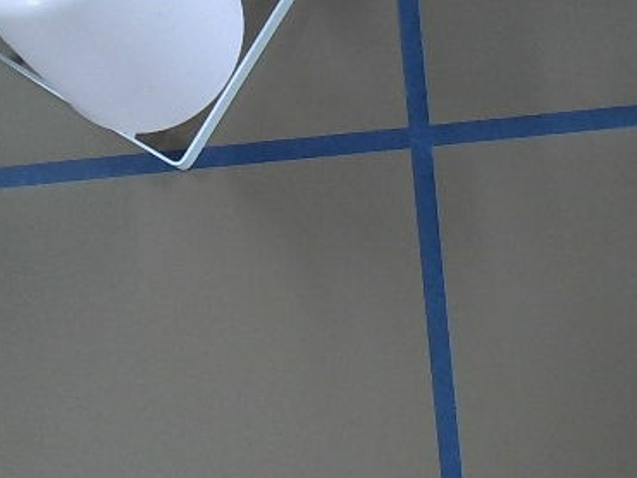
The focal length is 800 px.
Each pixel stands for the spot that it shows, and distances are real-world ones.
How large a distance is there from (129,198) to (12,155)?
0.192ft

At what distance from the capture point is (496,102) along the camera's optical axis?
0.373m

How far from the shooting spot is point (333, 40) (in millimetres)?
381

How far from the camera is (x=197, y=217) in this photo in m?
0.380

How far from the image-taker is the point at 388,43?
1.242 ft

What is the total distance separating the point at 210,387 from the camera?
37.5cm

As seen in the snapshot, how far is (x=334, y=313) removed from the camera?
1.223 feet

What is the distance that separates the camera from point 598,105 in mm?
370

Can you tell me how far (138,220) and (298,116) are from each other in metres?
0.089

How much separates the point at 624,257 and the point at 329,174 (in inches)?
5.59

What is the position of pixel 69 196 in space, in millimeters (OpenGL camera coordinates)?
(-116, 19, -385)

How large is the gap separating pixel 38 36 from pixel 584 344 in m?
0.261

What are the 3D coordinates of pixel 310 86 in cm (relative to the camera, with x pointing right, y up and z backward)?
(-0.3, 7.0, -38.0)

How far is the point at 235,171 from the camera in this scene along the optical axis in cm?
38.0

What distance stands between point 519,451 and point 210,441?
0.145 meters

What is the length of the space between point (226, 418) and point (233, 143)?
0.423 ft

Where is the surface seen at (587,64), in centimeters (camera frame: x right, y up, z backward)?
(12.4, 8.1, -37.1)

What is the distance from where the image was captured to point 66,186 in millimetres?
386
